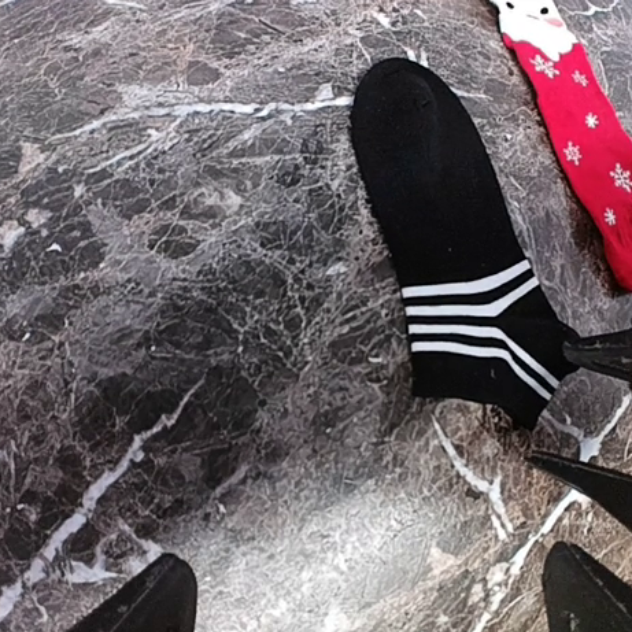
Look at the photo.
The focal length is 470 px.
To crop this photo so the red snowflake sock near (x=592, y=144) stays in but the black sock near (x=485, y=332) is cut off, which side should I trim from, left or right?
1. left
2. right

1. left

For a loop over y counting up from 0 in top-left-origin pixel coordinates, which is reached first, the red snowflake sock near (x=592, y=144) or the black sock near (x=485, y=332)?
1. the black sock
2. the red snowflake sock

2. the red snowflake sock

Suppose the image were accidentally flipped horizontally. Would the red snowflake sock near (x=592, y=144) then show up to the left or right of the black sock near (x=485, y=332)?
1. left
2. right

1. left

